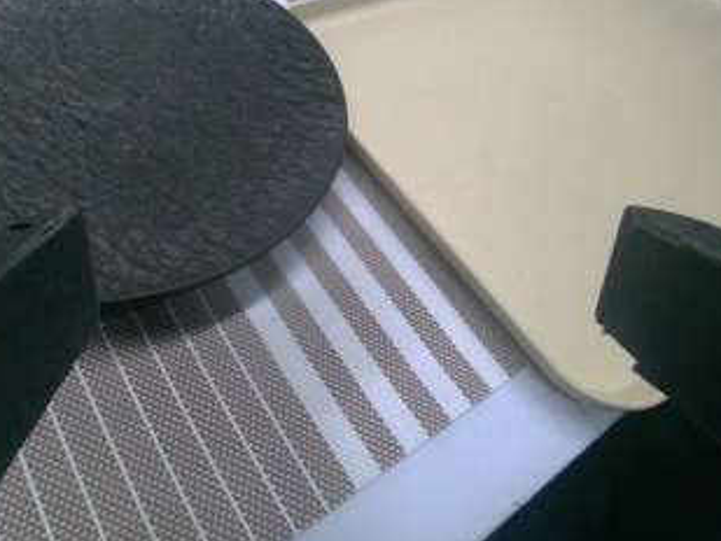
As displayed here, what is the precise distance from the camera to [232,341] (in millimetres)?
189

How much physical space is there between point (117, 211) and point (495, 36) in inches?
10.21

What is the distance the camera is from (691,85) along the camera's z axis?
352 mm

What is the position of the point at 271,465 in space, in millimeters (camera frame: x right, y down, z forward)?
(-30, 66, 170)

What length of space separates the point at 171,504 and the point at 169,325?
63mm

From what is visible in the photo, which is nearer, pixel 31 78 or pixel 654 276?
pixel 654 276

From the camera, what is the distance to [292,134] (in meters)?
0.228

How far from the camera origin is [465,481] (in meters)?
0.186

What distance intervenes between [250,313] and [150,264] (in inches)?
1.68

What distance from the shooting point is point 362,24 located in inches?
12.05

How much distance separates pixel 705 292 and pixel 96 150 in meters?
0.216

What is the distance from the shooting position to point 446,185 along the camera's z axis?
0.828 feet

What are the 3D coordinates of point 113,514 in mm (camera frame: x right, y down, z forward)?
(-77, 76, 150)

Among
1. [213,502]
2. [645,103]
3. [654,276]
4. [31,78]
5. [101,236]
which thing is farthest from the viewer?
[645,103]

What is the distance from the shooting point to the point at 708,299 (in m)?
0.075

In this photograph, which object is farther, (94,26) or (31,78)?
(94,26)

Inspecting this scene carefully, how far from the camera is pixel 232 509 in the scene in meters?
0.160

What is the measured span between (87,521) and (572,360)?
0.192 meters

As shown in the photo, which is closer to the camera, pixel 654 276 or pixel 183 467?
pixel 654 276

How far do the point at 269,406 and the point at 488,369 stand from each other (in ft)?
0.297

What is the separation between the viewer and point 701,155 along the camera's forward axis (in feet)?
1.032

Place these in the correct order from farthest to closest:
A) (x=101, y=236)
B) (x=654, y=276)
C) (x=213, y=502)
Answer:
1. (x=101, y=236)
2. (x=213, y=502)
3. (x=654, y=276)

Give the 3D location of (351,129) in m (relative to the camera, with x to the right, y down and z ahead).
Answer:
(-0.005, -0.069, 0.248)
